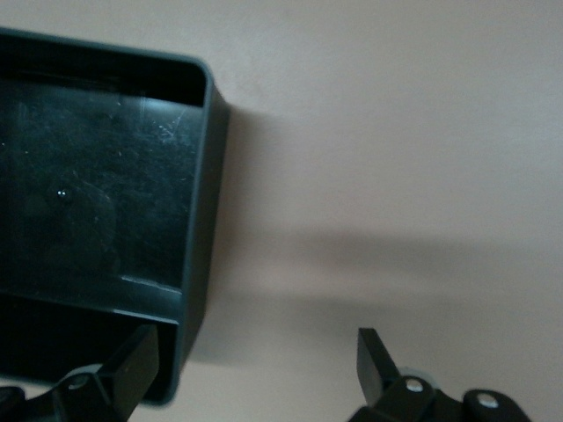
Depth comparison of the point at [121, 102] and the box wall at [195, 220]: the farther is the point at [121, 102].
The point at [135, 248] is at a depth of 12.8 inches.
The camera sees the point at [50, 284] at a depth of 13.1 inches.
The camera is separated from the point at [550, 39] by 11.4 inches.
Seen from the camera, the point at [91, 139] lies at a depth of 12.4 inches.
